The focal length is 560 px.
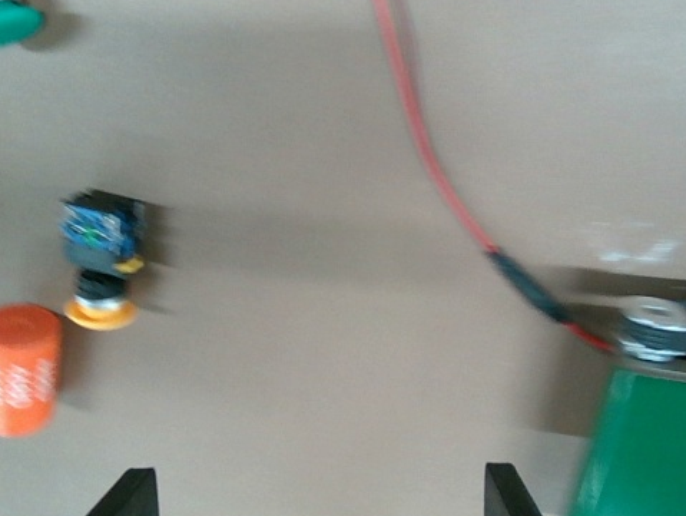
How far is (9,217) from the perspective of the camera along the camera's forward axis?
0.361 meters

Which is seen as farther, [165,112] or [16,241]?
[16,241]

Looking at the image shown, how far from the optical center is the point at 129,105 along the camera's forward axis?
1.027 feet

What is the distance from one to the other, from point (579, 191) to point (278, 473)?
289mm

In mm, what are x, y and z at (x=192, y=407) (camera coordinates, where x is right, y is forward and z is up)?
(-108, 400, -108)

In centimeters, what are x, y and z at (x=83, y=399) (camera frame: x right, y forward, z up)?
(-19.4, 41.7, -10.6)

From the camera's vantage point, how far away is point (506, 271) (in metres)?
0.309

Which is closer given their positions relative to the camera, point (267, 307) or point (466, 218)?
point (466, 218)

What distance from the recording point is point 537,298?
0.311 meters

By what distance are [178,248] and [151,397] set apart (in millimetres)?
127

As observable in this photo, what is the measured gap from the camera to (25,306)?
38.4cm

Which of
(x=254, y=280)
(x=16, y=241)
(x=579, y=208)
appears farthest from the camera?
(x=16, y=241)

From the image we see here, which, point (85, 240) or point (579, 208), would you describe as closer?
point (579, 208)

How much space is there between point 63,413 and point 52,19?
0.284m

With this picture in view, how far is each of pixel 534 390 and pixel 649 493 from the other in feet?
0.276

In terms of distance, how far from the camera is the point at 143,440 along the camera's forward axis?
42.4cm

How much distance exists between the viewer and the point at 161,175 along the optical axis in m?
0.327

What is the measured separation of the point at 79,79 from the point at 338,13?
0.151 metres

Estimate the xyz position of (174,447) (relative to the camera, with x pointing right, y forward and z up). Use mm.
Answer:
(-128, 421, -144)

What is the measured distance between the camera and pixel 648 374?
24.6 cm

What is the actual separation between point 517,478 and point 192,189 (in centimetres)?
25.1

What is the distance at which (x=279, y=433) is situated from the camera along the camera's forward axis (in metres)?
0.394

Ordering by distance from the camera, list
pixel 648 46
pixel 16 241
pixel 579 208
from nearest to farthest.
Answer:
pixel 648 46 → pixel 579 208 → pixel 16 241
